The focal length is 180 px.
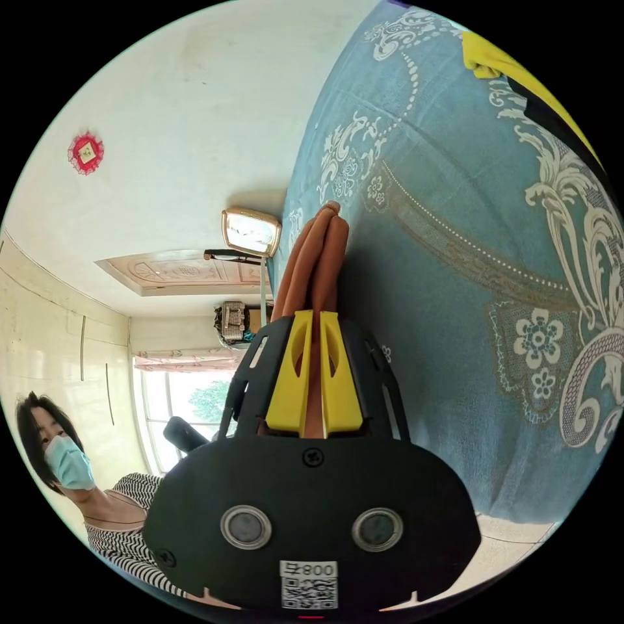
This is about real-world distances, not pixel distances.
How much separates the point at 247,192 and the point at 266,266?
65.6 cm

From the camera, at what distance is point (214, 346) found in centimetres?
339.9

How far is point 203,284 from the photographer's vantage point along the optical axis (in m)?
2.37

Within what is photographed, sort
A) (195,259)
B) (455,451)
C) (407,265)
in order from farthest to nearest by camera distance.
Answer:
(195,259)
(407,265)
(455,451)

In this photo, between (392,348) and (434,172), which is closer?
(434,172)

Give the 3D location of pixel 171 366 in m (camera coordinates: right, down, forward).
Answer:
(-2.966, 1.019, 3.010)

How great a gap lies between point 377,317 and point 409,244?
0.389 feet

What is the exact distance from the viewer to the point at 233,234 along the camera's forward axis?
1.23 m

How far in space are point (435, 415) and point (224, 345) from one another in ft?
10.85

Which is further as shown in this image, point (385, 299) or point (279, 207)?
point (279, 207)

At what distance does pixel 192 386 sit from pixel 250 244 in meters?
3.51

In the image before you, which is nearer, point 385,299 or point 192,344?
point 385,299

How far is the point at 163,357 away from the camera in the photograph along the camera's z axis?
2.94 meters

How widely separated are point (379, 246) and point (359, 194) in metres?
0.13

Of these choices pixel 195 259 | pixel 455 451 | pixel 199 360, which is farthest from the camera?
pixel 199 360

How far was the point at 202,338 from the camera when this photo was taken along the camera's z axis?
10.956ft

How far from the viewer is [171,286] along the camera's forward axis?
7.389 ft

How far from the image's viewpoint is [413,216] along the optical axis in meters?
0.19

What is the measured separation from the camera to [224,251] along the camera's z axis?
1.54 m

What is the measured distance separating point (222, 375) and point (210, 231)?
311.4 cm

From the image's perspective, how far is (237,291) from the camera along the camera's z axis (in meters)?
2.62

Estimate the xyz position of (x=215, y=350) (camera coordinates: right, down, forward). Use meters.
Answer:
(-2.024, 0.687, 3.369)

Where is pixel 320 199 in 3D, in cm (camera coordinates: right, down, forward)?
(1.8, -35.6, 49.2)
